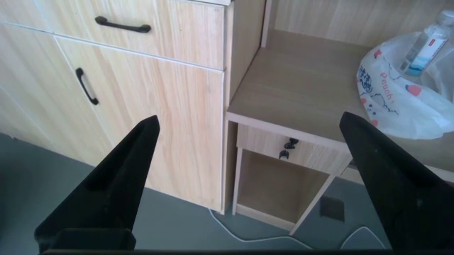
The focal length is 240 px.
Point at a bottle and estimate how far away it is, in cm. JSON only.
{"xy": [435, 35], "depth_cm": 52.6}
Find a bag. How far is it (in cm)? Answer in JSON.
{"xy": [410, 112], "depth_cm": 48.2}
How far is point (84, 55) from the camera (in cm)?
56.1
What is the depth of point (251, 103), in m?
0.566
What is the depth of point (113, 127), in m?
0.762
